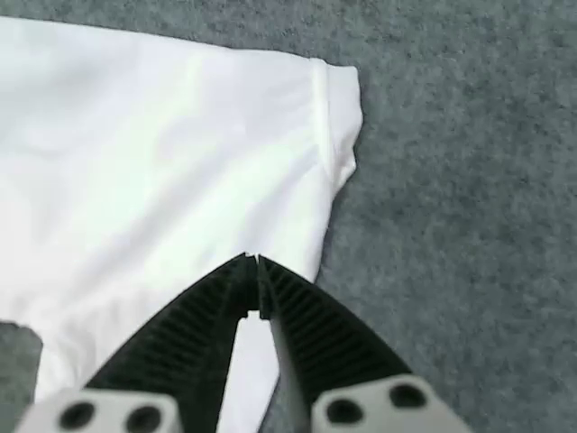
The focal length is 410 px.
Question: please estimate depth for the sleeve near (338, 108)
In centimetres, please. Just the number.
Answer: 23.1

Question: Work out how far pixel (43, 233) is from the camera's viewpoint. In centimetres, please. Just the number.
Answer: 21.2

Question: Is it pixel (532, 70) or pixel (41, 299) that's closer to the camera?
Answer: pixel (41, 299)

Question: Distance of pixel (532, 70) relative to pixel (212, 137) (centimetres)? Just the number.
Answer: 19.6

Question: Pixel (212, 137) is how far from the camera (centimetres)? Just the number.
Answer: 22.2

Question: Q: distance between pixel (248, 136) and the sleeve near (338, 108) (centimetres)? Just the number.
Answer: 5.4

